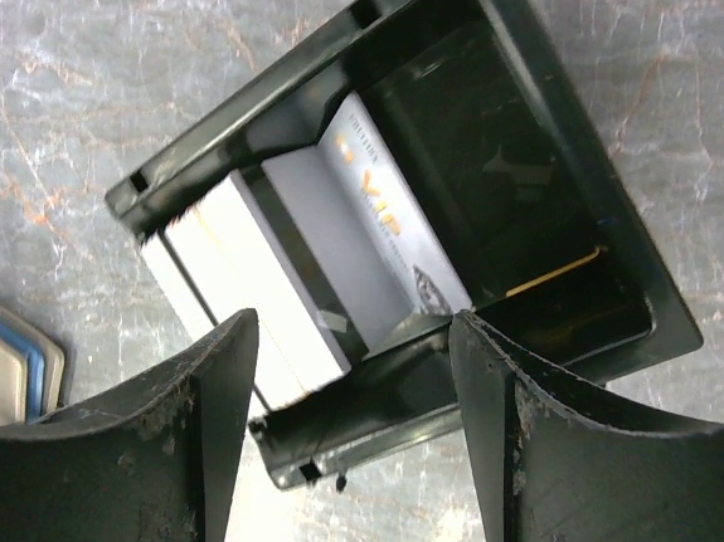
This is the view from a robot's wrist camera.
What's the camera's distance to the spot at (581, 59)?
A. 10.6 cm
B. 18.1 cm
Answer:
B
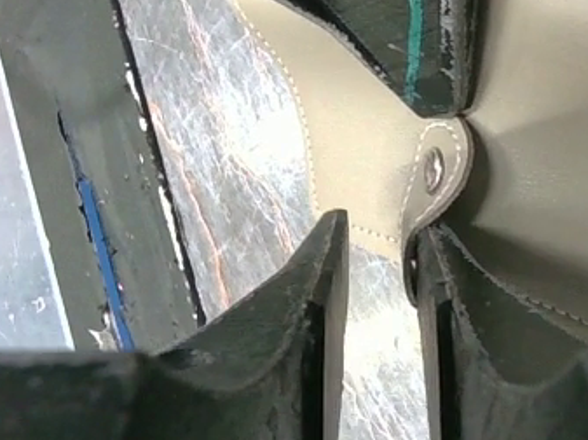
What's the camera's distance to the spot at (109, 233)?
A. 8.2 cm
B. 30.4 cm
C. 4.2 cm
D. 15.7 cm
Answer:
B
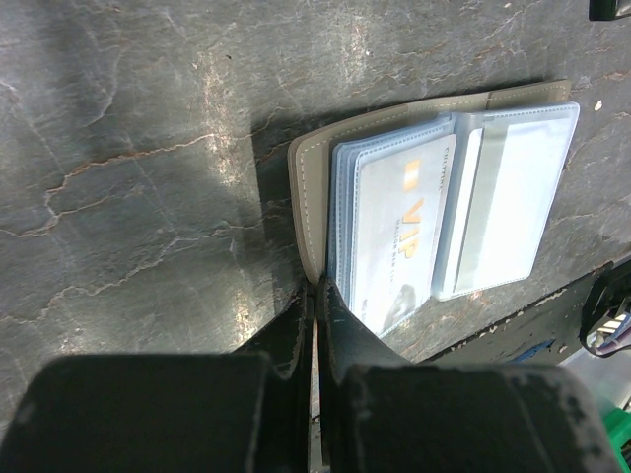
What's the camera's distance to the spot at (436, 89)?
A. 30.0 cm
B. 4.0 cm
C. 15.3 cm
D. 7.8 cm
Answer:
C
